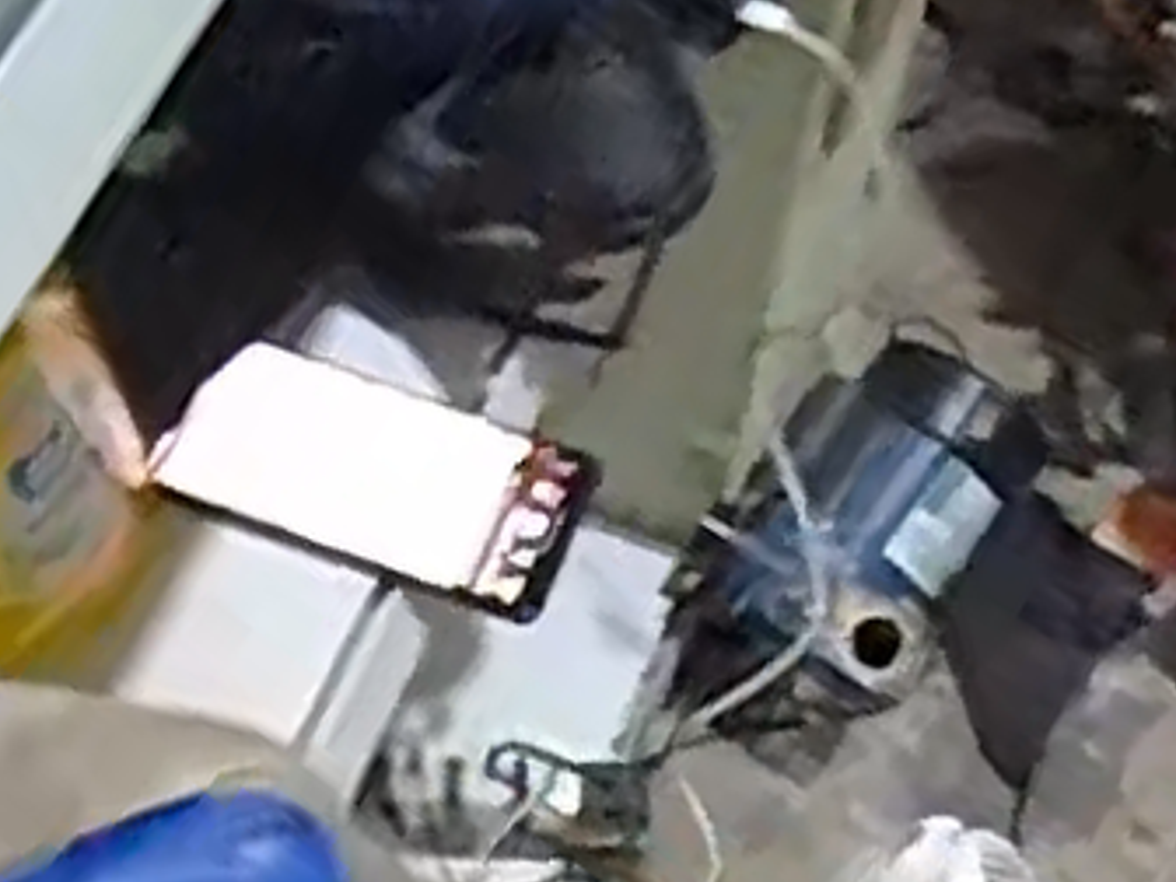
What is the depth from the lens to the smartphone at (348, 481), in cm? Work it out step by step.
Opposite edges: (185, 410), (569, 549)
Actual size parallel to the image plane: about 14.8 cm
Size in pixels = sqrt((569 - 185)^2 + (549 - 410)^2) = 408 px
Focal length: about 2050 px
Distance = focal length * actual size / size in pixels = 2050 * 14.8 / 408 = 74.4 cm
